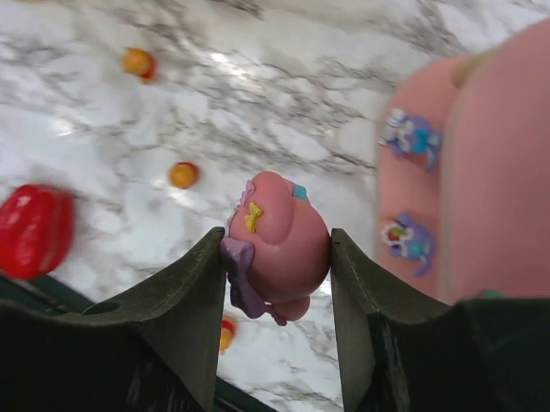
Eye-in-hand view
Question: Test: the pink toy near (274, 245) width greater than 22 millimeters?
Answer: yes

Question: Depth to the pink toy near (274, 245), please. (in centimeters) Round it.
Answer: That's 12 centimeters.

